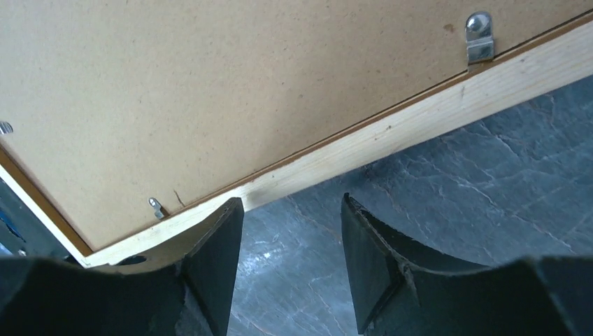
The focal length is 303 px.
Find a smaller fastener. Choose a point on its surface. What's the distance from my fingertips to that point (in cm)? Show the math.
Where the fingertips would meet: at (292, 203), depth ≈ 15.0 cm
Smaller fastener: at (155, 206), depth ≈ 21.5 cm
Forward = object depth − fingertip depth = 21.5 − 15.0 = 6.5 cm
Right of the fingertips ≈ -9.8 cm
Down from the fingertips ≈ 1.0 cm
Total distance = √(forward² + right² + down²) = √(6.5² + (-9.8)² + 1.0²) = 11.8 cm
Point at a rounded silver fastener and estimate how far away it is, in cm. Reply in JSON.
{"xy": [478, 35], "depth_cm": 10.7}
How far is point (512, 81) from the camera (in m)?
0.106
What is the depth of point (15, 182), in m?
0.261
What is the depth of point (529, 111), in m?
0.115
